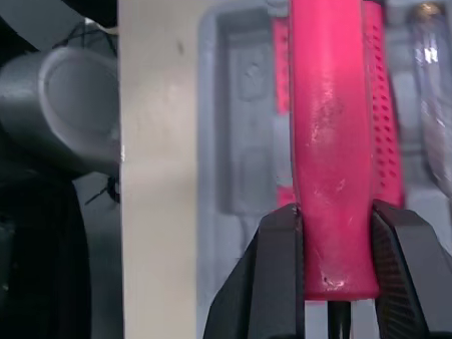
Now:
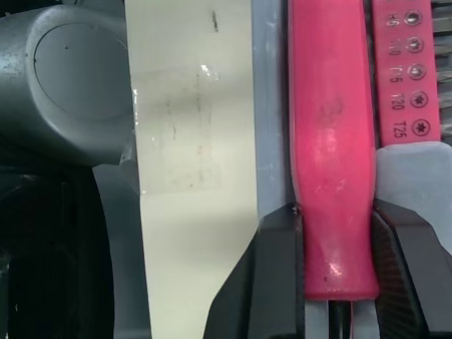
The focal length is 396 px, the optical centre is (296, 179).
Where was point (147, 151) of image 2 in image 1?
[127, 132]
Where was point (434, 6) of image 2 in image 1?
hidden
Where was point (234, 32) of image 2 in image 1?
[191, 52]
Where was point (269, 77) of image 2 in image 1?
[207, 73]
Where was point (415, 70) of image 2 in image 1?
hidden
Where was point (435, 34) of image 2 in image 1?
hidden
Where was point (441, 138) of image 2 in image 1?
hidden
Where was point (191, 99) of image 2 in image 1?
[160, 96]
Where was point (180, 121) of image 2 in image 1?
[152, 111]
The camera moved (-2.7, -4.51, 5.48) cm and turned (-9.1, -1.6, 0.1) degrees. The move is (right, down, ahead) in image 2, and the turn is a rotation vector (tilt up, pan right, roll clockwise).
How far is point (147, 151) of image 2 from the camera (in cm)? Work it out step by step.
In image 1: (127, 132)
Lens distortion: small
Without the rotation = (127, 132) rotated by (9.1, 1.6, -0.1) degrees = (135, 68)
Disparity in y = 68 − 151 = -83 px
Pixels from centre = 68 − 179 = -111 px
Depth = (focal length × move down − pixels from centre × move ahead) ÷ disparity = (396 × (-4.51) − (-111) × 5.48) ÷ (-83) = (-1785.96 − (-608.28)) ÷ (-83) = -1177.68 ÷ (-83) = 14.2 cm
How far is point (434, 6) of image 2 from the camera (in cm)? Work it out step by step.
In image 1: hidden, so can't triangulate
Estimated depth ≈ 11.5 cm
